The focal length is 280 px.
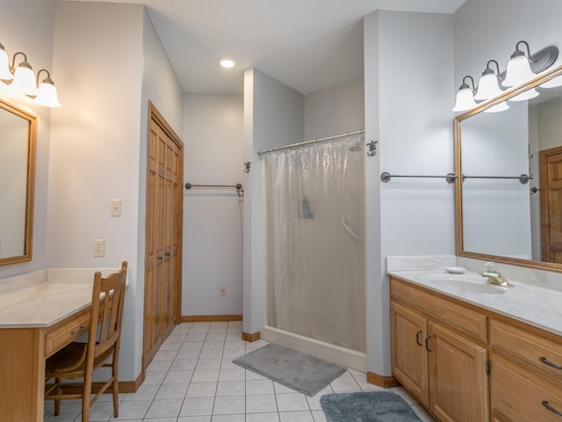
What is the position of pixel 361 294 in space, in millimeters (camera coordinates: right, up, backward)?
(661, -681, -2346)

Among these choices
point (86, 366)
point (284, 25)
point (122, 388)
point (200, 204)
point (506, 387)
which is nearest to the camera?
point (506, 387)

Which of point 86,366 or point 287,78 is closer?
point 86,366

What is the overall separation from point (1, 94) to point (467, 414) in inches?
118

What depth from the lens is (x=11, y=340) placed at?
3.75ft

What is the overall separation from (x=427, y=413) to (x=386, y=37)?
259cm

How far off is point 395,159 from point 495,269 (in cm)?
96

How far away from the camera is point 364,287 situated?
231 centimetres

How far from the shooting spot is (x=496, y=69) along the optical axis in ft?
6.16

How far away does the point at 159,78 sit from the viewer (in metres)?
2.48

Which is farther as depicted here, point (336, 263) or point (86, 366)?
point (336, 263)

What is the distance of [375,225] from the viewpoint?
6.99 ft

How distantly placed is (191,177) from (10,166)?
1886 millimetres

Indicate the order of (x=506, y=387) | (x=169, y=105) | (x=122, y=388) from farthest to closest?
(x=169, y=105) → (x=122, y=388) → (x=506, y=387)

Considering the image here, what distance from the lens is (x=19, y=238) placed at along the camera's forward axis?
167 cm

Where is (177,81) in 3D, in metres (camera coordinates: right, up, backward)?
(-1.18, 1.47, -3.16)

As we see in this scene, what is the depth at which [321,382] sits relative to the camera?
2097 millimetres

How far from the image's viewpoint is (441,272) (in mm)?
2043

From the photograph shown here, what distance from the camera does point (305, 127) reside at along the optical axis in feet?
12.0

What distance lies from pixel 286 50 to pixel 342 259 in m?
2.03

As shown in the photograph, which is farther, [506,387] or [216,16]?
[216,16]

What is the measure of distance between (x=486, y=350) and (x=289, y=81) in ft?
10.1

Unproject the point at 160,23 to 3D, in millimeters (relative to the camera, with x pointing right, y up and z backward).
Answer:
(-988, 1534, -2270)
